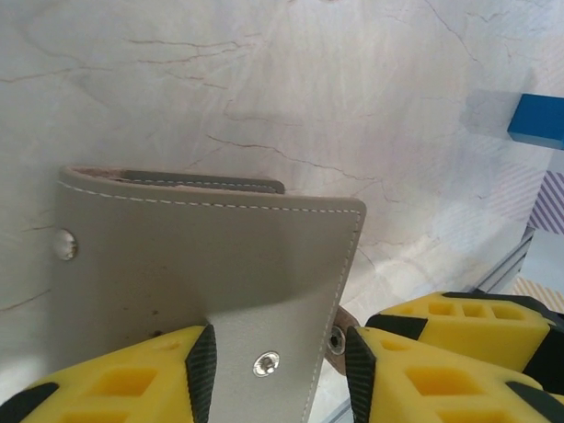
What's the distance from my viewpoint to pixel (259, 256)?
The depth is 9.4 cm.
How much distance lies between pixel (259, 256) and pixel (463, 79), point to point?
18.2 cm or so.
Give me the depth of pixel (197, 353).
That's 7.5 cm.
